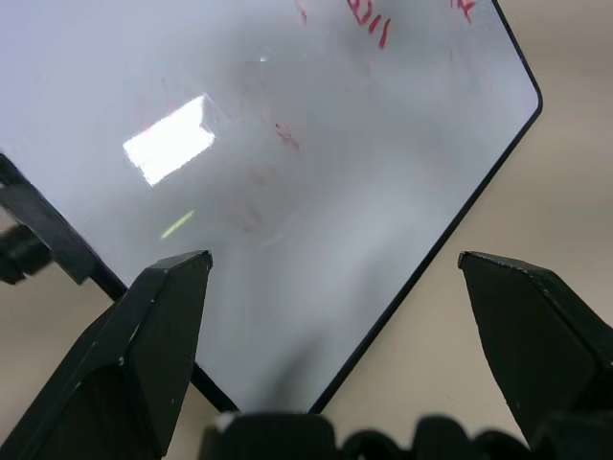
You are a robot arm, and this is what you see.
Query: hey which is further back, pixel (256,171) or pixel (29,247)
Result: Pixel (256,171)
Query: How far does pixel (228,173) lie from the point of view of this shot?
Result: 14.1 cm
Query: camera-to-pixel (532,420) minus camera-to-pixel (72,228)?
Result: -3.8 cm
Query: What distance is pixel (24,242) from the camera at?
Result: 10.1 cm
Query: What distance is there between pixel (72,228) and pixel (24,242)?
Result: 1.3 cm
